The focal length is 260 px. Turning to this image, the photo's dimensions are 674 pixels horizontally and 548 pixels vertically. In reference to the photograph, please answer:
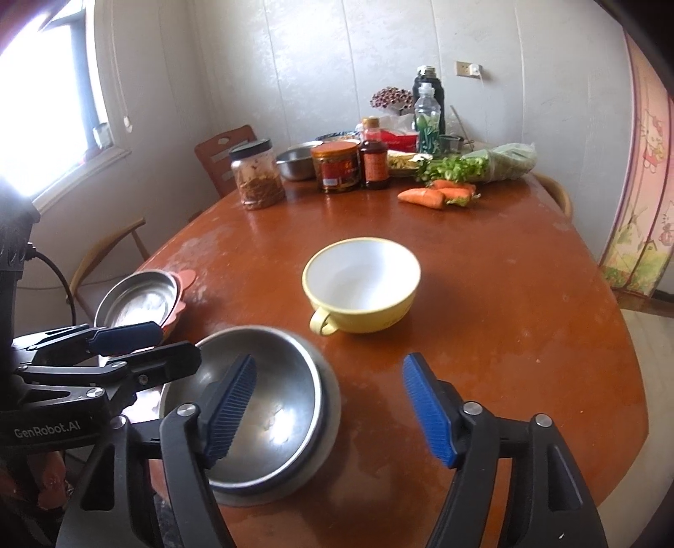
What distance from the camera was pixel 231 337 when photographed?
0.189 metres

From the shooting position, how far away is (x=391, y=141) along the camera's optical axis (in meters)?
0.644

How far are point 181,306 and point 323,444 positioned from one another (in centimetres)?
22.3

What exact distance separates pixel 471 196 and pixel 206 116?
1.509 m

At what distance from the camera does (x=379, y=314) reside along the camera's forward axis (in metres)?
0.208

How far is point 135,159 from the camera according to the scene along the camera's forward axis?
2.690 feet

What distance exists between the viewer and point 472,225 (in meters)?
0.370

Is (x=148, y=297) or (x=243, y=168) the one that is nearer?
(x=148, y=297)

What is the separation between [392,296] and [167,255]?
43.7 centimetres

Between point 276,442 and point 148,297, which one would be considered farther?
point 148,297

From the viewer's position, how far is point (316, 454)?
5.08 inches

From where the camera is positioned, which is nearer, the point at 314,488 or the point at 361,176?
the point at 314,488

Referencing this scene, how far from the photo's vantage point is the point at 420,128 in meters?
0.564

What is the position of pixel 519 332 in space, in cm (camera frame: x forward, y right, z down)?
(21.5, 19.2, 4.6)

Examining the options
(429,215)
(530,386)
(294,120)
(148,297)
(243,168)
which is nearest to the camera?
(530,386)

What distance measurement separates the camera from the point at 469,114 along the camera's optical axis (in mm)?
839

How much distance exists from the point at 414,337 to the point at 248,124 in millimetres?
1478

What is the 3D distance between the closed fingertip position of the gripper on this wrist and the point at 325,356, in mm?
110

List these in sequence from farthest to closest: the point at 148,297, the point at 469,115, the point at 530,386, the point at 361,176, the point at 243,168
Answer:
the point at 469,115 > the point at 361,176 > the point at 243,168 > the point at 148,297 > the point at 530,386

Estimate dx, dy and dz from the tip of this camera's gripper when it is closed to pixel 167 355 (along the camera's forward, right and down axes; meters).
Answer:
(-0.020, -0.084, -0.002)

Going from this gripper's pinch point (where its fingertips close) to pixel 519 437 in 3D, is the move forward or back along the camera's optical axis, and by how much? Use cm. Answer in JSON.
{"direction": "back", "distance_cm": 7.1}

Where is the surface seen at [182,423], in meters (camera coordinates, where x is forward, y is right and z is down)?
(0.066, -0.048, 0.044)

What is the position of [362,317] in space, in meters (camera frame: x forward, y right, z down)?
(0.210, 0.024, 0.023)

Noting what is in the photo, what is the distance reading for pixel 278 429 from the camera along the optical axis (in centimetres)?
17.1

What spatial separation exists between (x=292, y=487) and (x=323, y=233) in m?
0.350

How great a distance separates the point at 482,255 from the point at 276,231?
32.7cm

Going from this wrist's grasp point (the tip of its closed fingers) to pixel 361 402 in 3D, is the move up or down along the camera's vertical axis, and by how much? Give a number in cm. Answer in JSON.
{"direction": "down", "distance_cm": 5.6}
